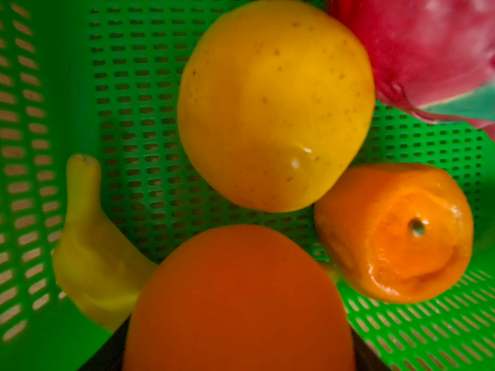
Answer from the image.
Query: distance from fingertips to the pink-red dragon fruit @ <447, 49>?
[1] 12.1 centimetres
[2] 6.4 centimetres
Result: [1] 12.1 centimetres
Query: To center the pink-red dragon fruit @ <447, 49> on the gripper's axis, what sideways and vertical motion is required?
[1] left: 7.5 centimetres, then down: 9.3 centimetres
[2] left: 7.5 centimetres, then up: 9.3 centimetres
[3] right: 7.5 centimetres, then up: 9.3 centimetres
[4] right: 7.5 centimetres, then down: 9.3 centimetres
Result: [3] right: 7.5 centimetres, then up: 9.3 centimetres
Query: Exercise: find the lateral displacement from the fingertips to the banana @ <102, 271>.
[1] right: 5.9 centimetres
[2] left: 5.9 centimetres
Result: [2] left: 5.9 centimetres
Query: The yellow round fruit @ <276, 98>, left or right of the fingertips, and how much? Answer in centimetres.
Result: right: 1.4 centimetres
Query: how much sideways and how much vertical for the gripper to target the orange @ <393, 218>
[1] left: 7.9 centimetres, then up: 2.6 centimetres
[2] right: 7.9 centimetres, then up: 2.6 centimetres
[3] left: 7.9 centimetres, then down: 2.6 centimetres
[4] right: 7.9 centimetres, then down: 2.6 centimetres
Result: [2] right: 7.9 centimetres, then up: 2.6 centimetres
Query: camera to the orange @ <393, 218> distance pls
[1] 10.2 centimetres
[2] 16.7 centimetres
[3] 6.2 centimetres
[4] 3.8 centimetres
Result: [1] 10.2 centimetres
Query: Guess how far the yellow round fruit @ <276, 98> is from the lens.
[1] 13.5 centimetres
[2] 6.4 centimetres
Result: [2] 6.4 centimetres
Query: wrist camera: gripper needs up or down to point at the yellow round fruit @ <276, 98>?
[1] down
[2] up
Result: [2] up
